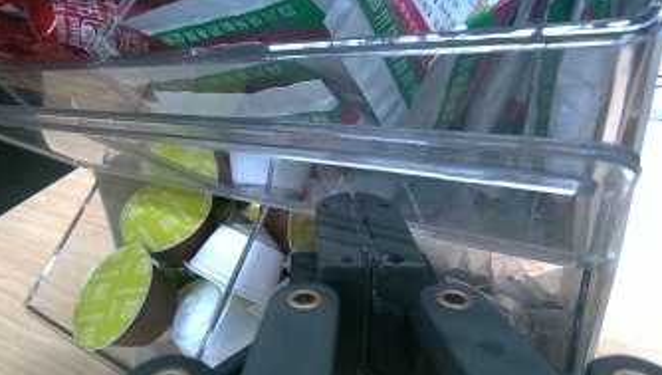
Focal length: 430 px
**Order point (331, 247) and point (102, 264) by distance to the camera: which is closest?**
point (331, 247)

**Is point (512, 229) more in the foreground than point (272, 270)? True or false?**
True

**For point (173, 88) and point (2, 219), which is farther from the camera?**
point (2, 219)

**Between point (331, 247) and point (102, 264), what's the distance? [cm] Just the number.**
18.0

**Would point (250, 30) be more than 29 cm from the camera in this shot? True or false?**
False

